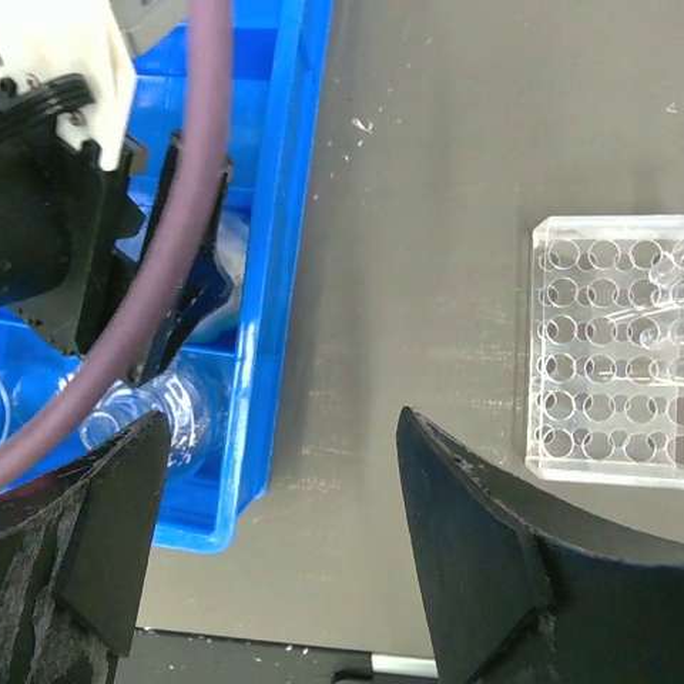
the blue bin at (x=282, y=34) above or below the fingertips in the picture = Above.
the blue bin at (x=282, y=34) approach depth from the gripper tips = 19.3 cm.
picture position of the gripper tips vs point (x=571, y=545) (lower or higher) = Higher.
